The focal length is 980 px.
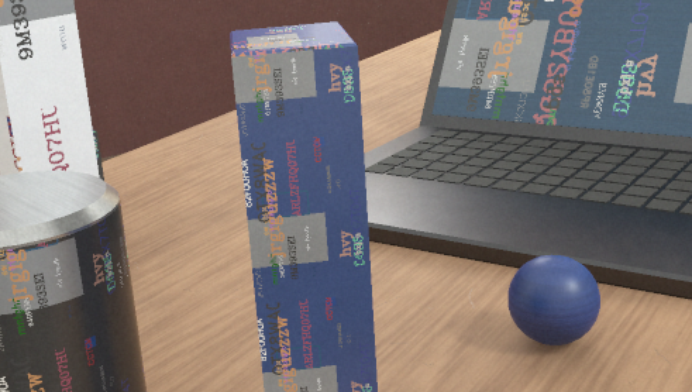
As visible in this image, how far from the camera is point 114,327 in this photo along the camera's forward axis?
1.078 feet

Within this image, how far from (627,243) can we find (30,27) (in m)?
0.316

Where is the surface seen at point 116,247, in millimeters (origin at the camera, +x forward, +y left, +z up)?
(327, 78, -17)

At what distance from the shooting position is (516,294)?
0.431 metres

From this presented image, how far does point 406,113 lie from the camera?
2.839 ft

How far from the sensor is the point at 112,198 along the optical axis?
331mm

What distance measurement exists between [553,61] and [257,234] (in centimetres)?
49.0

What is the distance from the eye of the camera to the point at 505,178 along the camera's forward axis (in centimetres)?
63.1

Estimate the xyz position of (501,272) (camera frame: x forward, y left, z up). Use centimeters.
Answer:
(52.1, -8.2, -4.0)

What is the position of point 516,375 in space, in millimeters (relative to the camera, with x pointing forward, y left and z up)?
(417, -72, -76)

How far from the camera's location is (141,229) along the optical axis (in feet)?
2.033

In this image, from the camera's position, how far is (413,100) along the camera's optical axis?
0.910 metres

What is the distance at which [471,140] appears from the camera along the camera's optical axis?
72.4 cm

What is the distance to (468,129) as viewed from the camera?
0.753m
